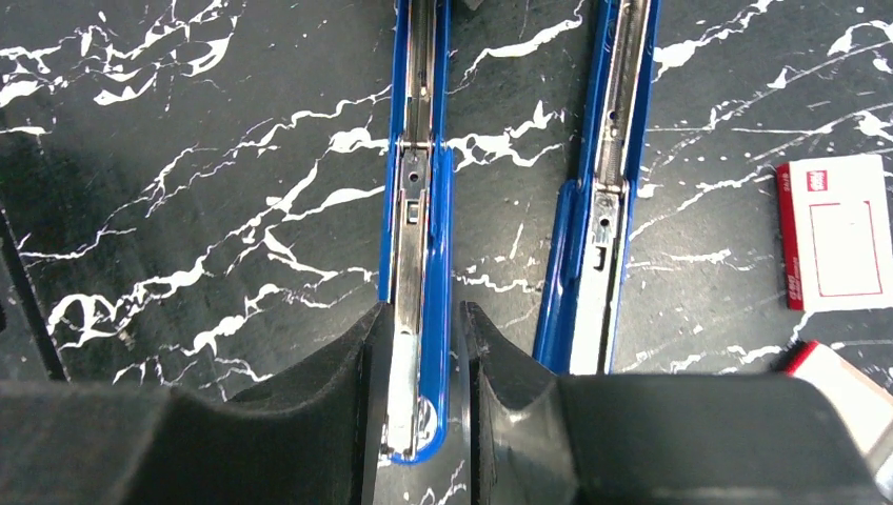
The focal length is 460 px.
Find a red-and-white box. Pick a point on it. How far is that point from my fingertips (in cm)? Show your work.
Where the fingertips would meet: at (423, 311), depth ≈ 14.9 cm
Red-and-white box: at (832, 192), depth ≈ 20.3 cm
Forward = object depth - fingertip depth = 20.3 - 14.9 = 5.4 cm
Right of the fingertips ≈ 18.1 cm
Down from the fingertips ≈ -4.7 cm
Total distance = √(forward² + right² + down²) = √(5.4² + 18.1² + (-4.7)²) = 19.5 cm
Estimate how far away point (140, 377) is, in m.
0.231
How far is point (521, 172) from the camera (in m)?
0.223
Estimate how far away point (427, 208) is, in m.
0.196
